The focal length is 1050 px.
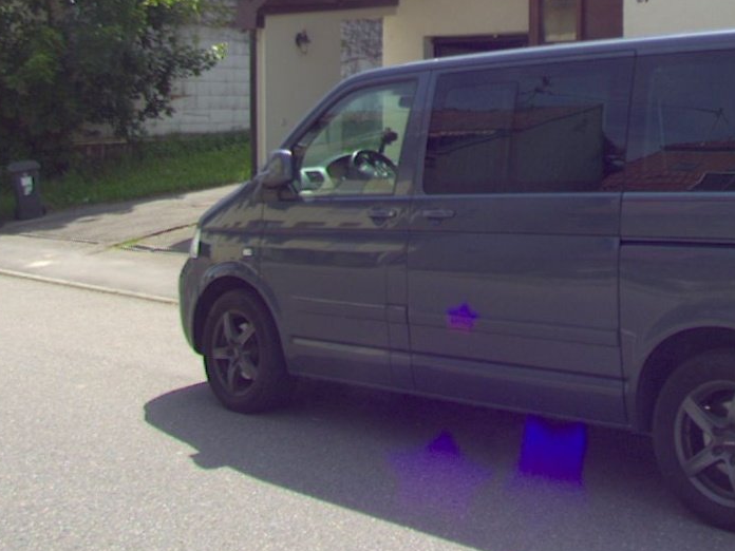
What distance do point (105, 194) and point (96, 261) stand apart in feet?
19.9

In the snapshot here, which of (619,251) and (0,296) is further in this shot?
(0,296)

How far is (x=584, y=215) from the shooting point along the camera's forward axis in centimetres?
433

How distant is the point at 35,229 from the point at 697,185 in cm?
1450

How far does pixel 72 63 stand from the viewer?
19193 millimetres

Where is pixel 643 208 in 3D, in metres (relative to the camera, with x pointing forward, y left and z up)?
(4.13, -1.11, 0.26)

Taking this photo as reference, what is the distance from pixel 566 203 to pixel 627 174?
0.98ft

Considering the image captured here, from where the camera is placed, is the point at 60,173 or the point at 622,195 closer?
the point at 622,195

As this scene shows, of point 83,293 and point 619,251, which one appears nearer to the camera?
point 619,251

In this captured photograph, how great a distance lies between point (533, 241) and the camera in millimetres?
4538

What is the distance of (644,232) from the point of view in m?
4.15

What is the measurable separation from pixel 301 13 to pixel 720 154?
11.9 meters

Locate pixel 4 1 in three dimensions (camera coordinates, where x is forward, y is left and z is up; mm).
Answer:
(17782, 5992, 4443)

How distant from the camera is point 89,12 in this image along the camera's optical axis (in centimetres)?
2011

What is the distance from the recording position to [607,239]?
4.22 metres

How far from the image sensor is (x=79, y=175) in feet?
64.6

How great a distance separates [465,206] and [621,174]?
0.83 m

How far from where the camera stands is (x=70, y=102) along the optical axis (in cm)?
1856

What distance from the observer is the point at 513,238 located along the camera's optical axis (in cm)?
461

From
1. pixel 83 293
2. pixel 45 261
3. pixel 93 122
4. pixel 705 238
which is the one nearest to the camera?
pixel 705 238

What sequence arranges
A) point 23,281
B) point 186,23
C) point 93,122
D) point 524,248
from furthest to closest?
1. point 186,23
2. point 93,122
3. point 23,281
4. point 524,248

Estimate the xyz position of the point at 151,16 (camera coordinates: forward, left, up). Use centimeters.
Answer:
(1908, 387, 455)

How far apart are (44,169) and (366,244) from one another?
50.3ft
